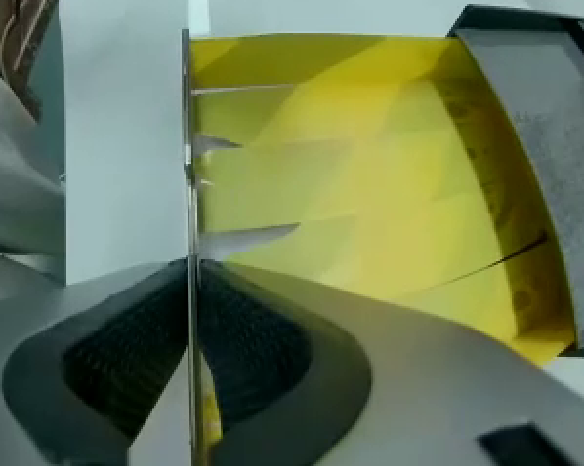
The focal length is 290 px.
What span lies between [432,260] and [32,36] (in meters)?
1.492

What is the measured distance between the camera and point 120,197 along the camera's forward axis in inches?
6.51

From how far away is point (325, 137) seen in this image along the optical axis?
168mm

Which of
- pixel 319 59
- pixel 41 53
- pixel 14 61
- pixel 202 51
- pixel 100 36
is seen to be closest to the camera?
pixel 202 51

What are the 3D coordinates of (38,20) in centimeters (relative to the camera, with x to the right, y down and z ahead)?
(-107.6, -85.6, 72.0)

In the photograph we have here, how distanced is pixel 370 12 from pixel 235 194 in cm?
22.5

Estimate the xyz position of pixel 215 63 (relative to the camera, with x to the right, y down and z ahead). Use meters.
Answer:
(-0.040, -0.094, 0.143)

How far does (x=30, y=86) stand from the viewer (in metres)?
0.766

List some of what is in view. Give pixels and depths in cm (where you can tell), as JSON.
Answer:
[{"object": "open drawer", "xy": [358, 184], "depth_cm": 17.4}, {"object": "black box", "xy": [579, 164]}]

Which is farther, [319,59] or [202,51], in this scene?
[319,59]

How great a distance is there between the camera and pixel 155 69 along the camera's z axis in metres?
0.183

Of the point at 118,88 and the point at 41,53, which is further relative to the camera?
the point at 41,53

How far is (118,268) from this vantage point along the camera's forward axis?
160 millimetres

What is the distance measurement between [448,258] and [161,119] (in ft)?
0.684

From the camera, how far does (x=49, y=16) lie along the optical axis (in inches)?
31.13

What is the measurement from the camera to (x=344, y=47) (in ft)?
0.496

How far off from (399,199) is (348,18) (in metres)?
0.174

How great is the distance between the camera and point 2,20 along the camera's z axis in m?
0.546
